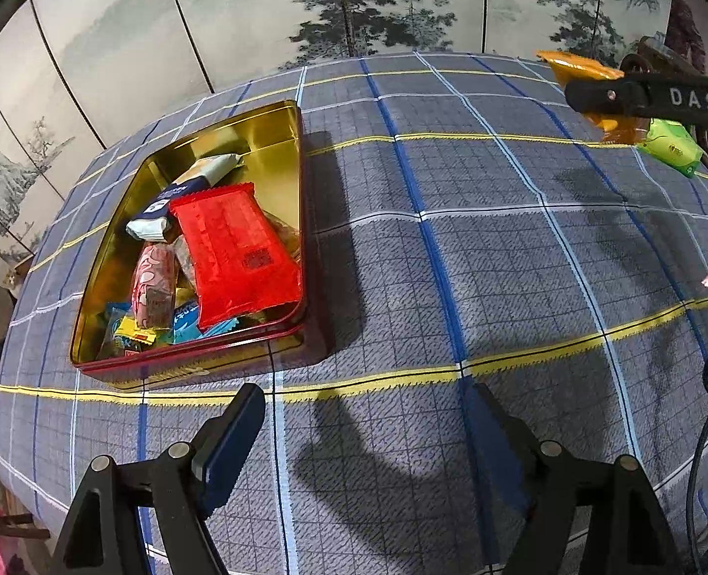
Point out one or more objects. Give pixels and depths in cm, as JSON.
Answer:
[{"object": "glossy red packet", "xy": [237, 252], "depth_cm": 15.2}]

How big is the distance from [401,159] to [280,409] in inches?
8.46

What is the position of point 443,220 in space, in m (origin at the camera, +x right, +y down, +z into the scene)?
(0.061, -0.047, 0.200)

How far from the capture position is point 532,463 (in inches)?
2.36

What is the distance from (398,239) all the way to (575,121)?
12.76 inches

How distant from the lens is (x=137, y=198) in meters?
0.233

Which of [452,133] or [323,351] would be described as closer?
[323,351]

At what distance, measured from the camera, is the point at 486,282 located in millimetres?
171

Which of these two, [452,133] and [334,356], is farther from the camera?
[452,133]

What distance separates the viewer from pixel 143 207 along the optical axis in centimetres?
22.2

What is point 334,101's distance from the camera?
0.334 metres

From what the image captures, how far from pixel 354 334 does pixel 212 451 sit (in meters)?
0.108

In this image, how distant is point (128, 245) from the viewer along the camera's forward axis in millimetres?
215

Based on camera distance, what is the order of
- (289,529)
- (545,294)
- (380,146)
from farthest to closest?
(380,146), (545,294), (289,529)

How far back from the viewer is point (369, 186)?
0.752ft

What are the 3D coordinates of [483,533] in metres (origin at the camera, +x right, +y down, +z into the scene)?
(0.060, 0.115, 0.098)

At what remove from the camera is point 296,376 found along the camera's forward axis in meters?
0.160
